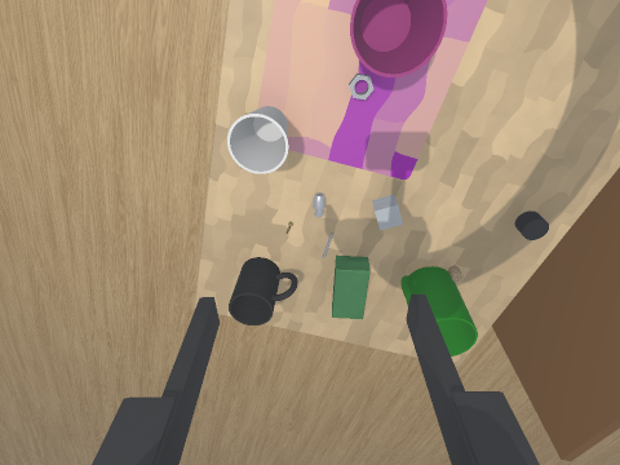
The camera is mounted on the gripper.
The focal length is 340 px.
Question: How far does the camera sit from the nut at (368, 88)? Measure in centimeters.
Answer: 39.8

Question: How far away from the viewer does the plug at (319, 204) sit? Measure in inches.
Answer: 19.0

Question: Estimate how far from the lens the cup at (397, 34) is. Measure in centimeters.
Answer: 37.5

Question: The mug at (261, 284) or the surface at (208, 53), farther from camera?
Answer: surface at (208, 53)

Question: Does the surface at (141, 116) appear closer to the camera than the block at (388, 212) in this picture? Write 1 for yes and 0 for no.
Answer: 0

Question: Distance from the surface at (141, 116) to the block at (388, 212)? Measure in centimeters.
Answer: 123.0

